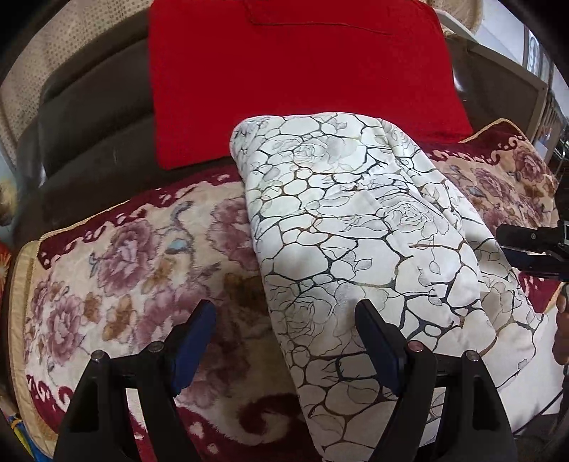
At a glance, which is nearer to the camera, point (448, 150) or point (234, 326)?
point (234, 326)

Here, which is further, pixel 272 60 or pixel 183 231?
pixel 272 60

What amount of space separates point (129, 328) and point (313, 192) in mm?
258

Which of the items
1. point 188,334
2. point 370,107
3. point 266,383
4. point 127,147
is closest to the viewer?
point 188,334

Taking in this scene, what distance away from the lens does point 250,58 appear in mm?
323

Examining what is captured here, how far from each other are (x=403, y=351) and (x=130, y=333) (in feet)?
0.875

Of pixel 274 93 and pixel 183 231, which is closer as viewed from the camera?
pixel 183 231

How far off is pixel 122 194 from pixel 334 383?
493mm

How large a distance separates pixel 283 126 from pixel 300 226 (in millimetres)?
142

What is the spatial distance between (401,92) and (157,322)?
2.148 feet

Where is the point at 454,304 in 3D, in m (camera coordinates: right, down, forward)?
(0.117, 0.041, 0.111)

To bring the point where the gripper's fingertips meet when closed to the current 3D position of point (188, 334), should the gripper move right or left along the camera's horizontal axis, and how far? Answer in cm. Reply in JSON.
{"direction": "left", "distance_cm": 4.2}

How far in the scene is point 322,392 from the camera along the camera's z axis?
0.112 meters

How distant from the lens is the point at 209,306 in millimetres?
111

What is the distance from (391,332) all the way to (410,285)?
6.2 cm

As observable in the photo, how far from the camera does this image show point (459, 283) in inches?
4.64

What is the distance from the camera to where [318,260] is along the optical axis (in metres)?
0.156

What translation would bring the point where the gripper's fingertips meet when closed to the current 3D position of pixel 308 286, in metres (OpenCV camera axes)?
(0.018, -0.005, 0.019)

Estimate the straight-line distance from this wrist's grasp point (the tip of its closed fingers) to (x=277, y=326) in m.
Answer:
0.034

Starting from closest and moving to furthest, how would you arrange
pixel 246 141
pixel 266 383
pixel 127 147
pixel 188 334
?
pixel 188 334
pixel 266 383
pixel 246 141
pixel 127 147

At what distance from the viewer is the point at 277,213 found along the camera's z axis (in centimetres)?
19.3

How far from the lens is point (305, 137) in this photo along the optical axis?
0.738 ft

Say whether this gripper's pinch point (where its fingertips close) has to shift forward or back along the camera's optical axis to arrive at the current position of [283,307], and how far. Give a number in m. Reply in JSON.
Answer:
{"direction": "forward", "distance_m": 0.023}

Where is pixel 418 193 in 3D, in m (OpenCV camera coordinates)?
(0.130, -0.048, 0.176)

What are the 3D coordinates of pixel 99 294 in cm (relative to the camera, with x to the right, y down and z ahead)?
(-27.0, 7.4, 22.8)

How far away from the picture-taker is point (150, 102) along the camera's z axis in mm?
329

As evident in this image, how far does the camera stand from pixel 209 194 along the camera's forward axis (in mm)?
312
